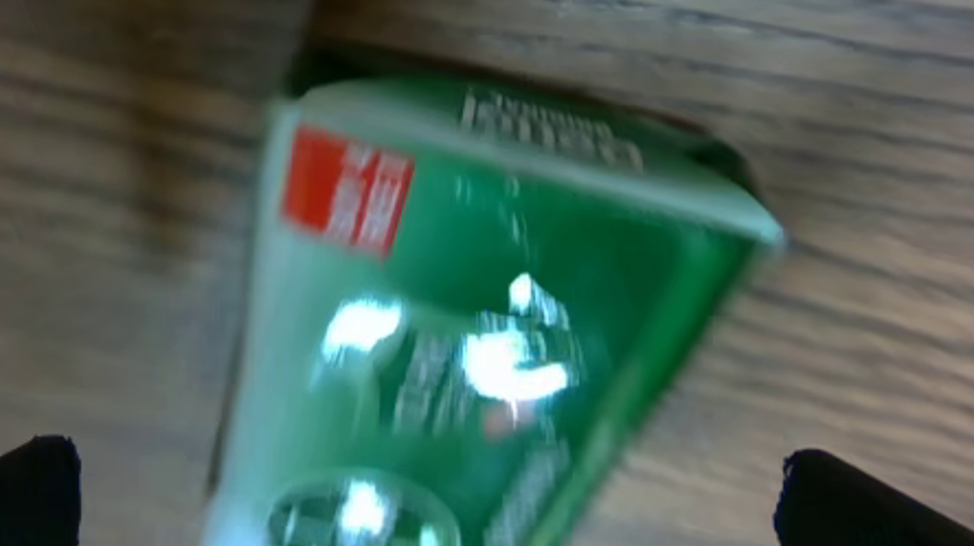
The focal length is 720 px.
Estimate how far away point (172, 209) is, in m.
0.105
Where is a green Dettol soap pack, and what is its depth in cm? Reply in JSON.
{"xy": [516, 231], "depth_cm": 7.2}
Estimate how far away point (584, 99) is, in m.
0.092
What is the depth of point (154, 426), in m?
0.131
